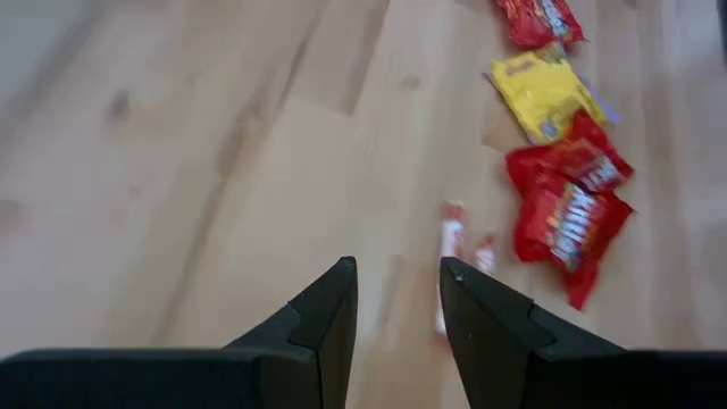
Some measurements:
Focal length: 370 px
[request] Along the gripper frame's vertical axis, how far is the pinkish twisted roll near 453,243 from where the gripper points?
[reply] down: 0.036 metres
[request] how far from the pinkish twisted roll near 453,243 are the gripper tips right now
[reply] 0.109 metres
